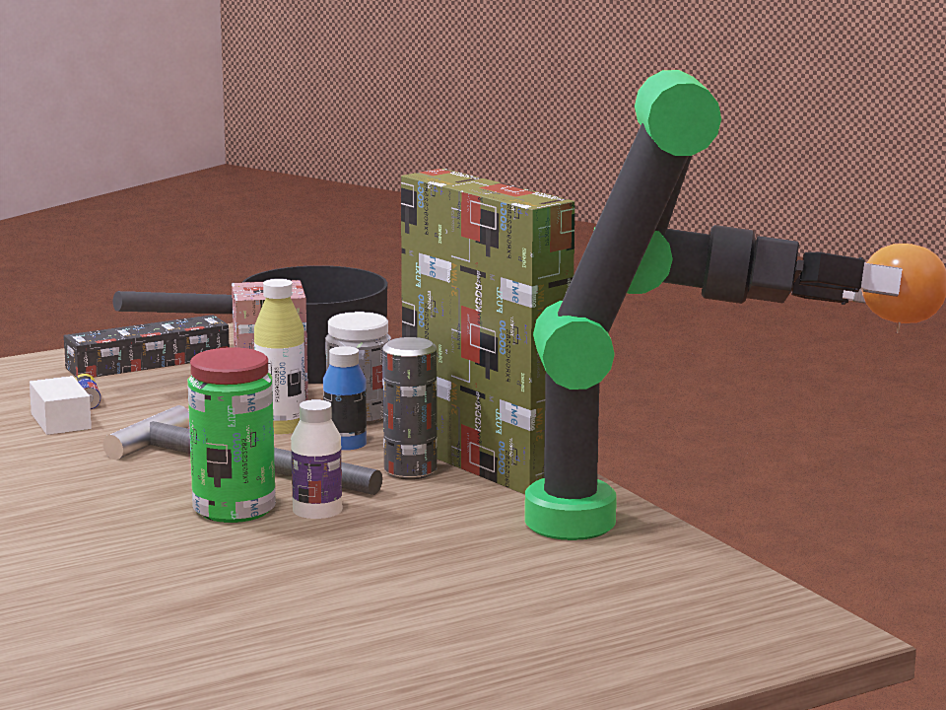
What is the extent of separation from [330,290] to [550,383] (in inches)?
25.67

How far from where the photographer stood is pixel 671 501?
147.94 inches

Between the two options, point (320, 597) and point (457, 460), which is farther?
point (457, 460)

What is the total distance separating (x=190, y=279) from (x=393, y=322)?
25.38 inches

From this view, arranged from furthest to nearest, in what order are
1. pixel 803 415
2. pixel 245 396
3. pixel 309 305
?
pixel 803 415 > pixel 309 305 > pixel 245 396

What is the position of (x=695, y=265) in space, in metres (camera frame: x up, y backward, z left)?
(0.082, -1.915, -0.203)

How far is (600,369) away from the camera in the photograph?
6.178ft

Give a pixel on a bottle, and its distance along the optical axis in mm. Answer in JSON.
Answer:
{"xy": [282, 352], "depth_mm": 2179}

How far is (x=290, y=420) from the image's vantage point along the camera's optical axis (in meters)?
2.20

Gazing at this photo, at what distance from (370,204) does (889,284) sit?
4201 mm

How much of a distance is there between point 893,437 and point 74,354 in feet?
7.02

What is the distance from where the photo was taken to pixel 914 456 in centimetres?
399.0

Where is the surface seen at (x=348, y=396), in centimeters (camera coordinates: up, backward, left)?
(-4.3, -214.2, 12.8)

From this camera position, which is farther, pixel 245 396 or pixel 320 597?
pixel 245 396

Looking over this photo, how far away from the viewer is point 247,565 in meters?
1.87

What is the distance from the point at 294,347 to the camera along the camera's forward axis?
218.4cm

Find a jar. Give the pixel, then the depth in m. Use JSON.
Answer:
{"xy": [232, 435], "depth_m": 1.933}

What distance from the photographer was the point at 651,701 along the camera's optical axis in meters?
1.61

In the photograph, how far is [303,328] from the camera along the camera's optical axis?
219.4 cm
